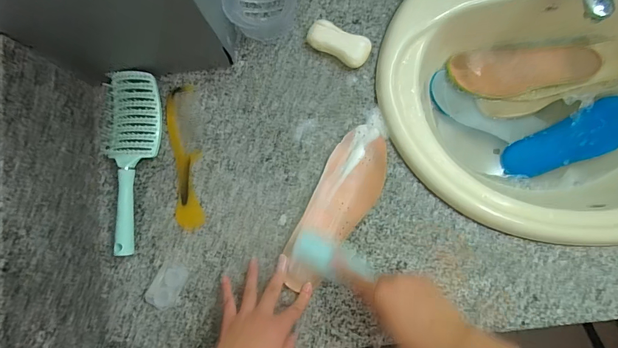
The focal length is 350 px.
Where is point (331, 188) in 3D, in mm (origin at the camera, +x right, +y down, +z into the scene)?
(30, 19, 480)

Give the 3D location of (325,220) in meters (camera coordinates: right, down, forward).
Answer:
(0.022, 0.062, 0.472)

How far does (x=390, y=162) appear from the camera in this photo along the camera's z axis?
0.487 metres

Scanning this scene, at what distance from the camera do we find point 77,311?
0.433 meters

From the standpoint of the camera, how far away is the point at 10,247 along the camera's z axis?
35.7 centimetres

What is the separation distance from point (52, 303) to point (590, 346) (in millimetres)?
1424

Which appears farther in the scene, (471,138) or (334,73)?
(471,138)

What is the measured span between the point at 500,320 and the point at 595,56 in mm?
433

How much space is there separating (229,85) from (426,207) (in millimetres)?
329

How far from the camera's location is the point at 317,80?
0.511 metres

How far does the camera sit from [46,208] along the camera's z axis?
0.409 metres

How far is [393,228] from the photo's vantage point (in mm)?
475

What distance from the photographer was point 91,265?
468 mm

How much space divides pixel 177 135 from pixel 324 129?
21.3cm

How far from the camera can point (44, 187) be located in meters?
0.411

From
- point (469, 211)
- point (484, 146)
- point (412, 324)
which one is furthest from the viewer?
point (484, 146)

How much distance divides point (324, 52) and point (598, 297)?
1.566 ft

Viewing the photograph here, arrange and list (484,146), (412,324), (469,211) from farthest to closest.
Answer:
(484,146) → (469,211) → (412,324)

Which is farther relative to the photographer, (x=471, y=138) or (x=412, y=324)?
(x=471, y=138)

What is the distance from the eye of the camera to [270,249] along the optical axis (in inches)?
18.89

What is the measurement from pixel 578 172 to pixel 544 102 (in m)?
0.121

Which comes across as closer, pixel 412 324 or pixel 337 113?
pixel 412 324

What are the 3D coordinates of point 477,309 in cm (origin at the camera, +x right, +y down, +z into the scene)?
(21.6, 17.5, 45.3)
